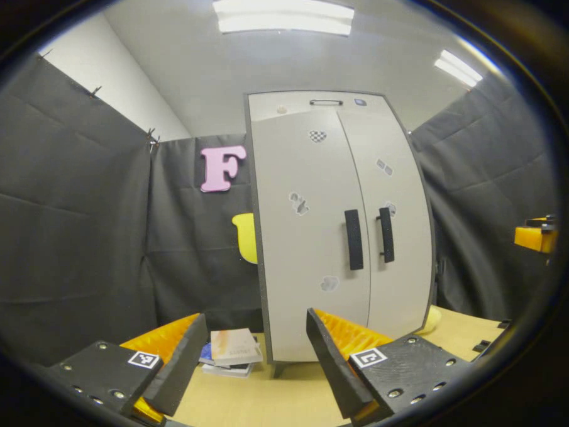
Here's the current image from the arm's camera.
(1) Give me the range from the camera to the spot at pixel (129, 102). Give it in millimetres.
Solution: Around 1145 millimetres.
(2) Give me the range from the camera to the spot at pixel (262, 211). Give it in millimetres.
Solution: Around 514 millimetres.
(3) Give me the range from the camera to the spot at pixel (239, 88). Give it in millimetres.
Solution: Around 2039 millimetres.
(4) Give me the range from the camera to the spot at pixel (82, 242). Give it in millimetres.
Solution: Around 491 millimetres.
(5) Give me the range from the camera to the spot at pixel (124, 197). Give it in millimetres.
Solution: Around 812 millimetres.
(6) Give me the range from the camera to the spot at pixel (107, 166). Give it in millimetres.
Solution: Around 704 millimetres.
